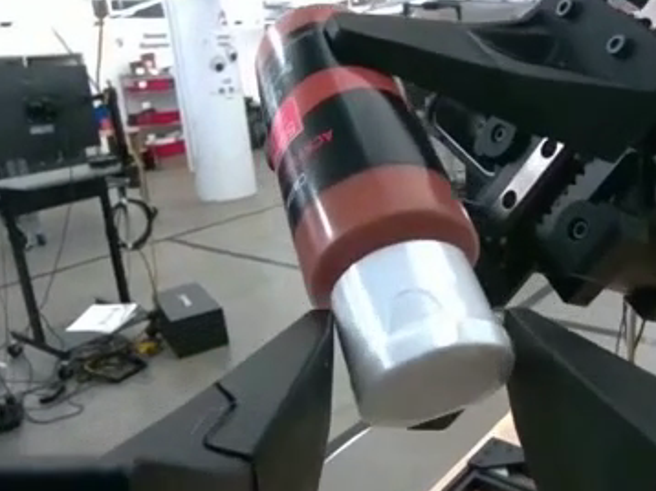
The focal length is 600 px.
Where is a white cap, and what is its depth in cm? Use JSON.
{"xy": [422, 334], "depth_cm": 9.1}
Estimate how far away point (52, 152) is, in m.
2.79
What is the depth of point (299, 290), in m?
3.90
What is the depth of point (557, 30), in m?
0.17
